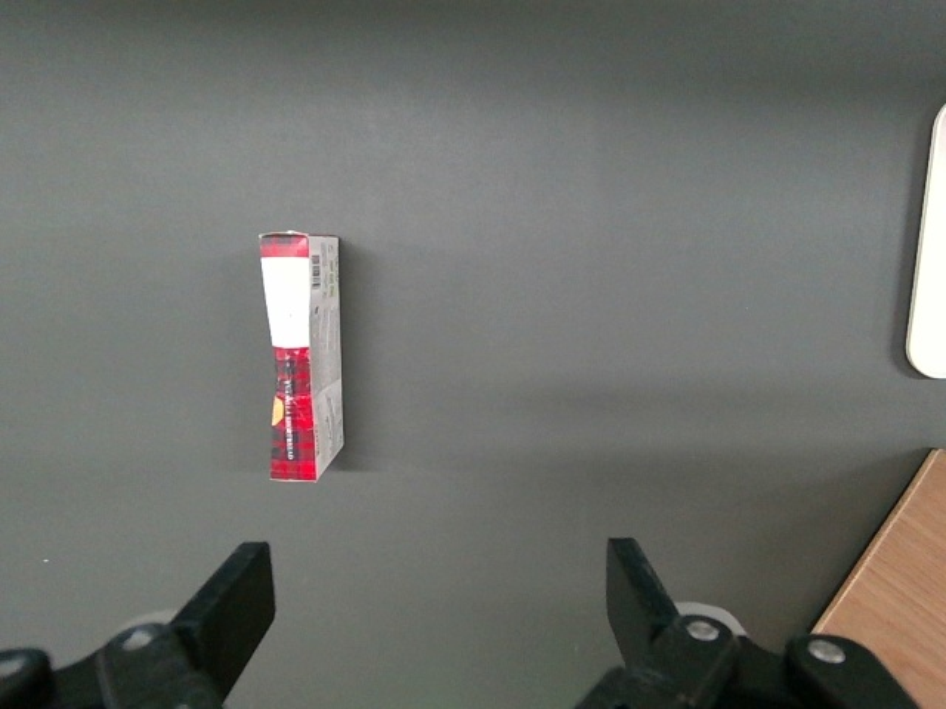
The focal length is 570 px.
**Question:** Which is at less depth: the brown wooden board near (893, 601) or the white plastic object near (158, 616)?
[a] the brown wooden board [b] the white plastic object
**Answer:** [a] the brown wooden board

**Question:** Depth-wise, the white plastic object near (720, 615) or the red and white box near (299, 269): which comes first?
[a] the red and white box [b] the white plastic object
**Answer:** [a] the red and white box

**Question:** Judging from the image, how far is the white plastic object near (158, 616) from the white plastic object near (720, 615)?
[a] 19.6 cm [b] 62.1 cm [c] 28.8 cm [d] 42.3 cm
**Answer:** [b] 62.1 cm

